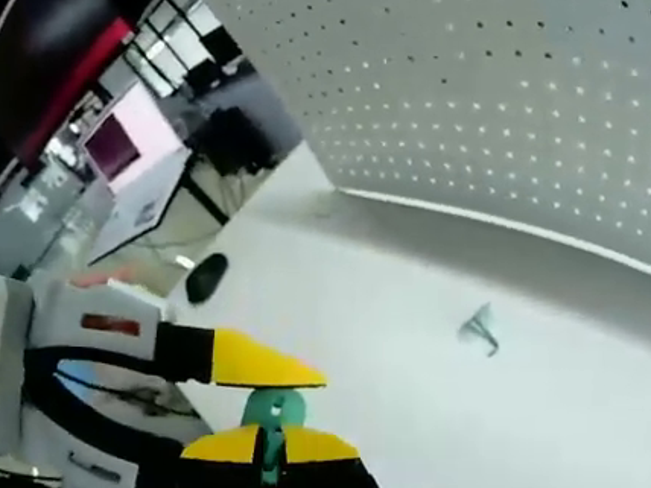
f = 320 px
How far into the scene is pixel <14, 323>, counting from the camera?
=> ~74 millimeters.
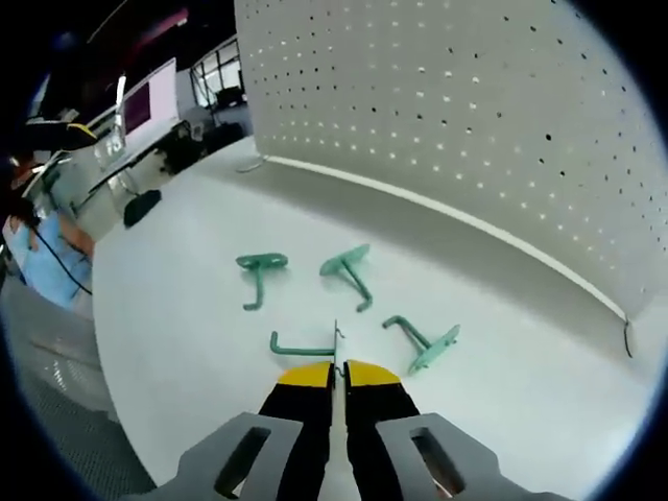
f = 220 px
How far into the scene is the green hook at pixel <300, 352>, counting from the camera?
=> ~135 millimeters.
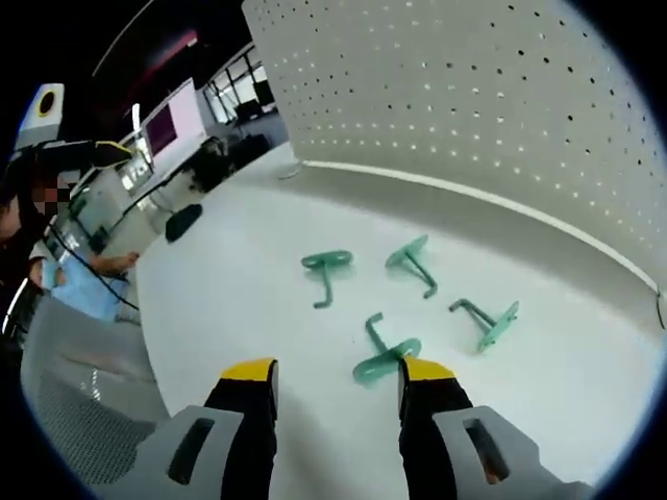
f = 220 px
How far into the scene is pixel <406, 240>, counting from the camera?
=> ~200 millimeters.
